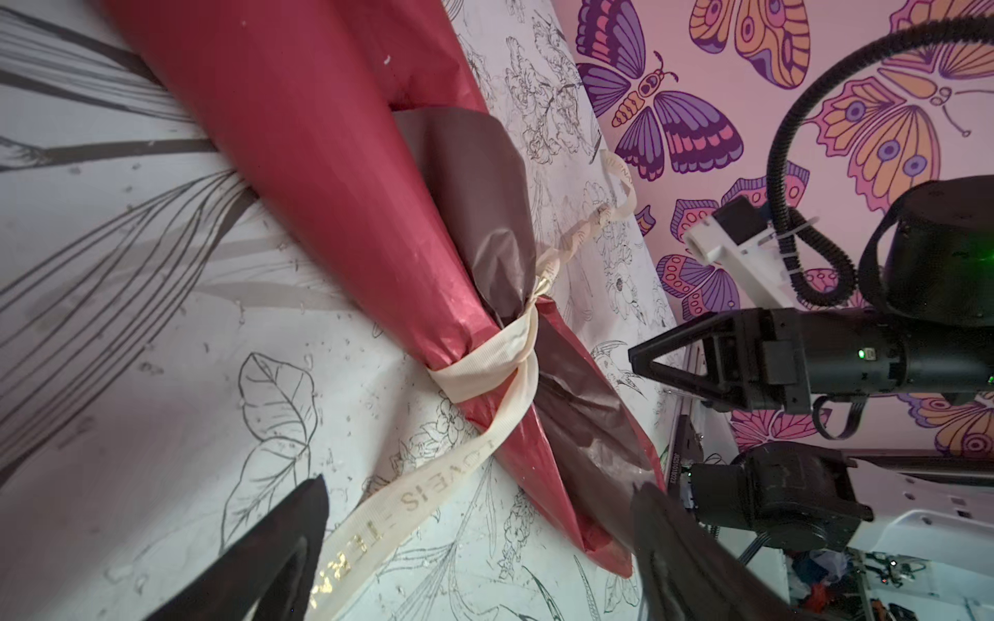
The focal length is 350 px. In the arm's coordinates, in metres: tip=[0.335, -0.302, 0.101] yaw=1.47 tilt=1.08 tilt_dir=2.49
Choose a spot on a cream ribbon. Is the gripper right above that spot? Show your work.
Cream ribbon: pixel (414, 494)
Spot straight below the gripper: (330, 487)
Offset right in the picture ≈ 0.034 m
Offset up in the picture ≈ -0.004 m
Picture right, in the arm's axes = (cos(yaw), sin(yaw)) = (cos(1.47), sin(1.47)) = (0.101, 0.995)
Picture up, in the arm's axes = (-sin(yaw), cos(yaw)) = (-0.995, 0.101)
Move = offset right × picture right + offset up × picture up = 0.034 × (0.101, 0.995) + (-0.004) × (-0.995, 0.101) = (0.007, 0.033) m
New position = tip + move = (0.335, -0.302) + (0.007, 0.033) = (0.342, -0.269) m
Distance to move = √(0.007² + 0.033²) = 0.034 m
Lined up (within 0.02 m)? 0.034 ≥ 0.02, so no
